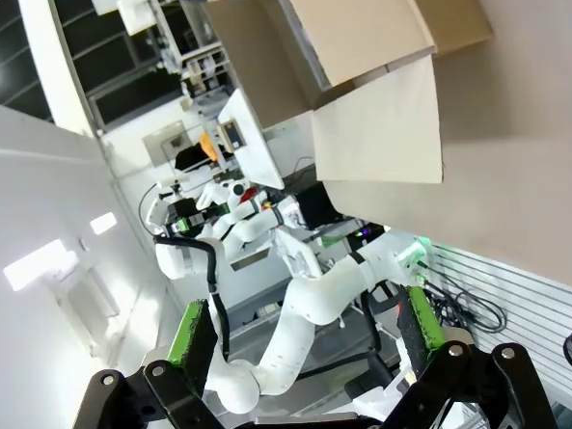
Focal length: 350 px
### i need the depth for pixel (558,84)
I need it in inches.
10.1 in

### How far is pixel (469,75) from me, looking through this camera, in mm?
368 mm

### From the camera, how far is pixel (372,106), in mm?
435 mm

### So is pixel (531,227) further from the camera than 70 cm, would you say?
no

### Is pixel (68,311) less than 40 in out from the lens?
no

